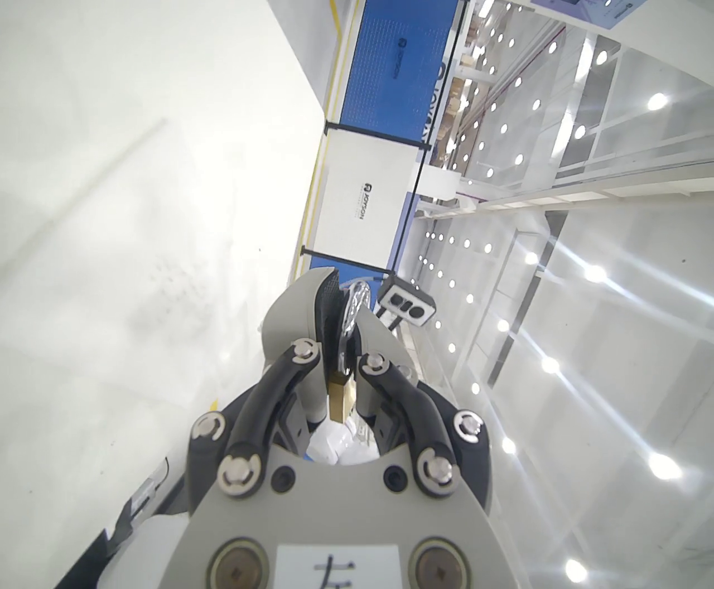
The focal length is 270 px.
- range the spot at <107, 294> to the spot at <362, 151> (meters): 3.00
- depth to the spot at <385, 542> (meters): 0.05
- farther target (the spot at <107, 294>, the spot at <639, 290>): spot at <639, 290>
- the spot at <243, 230> depth estimate (meters): 0.39
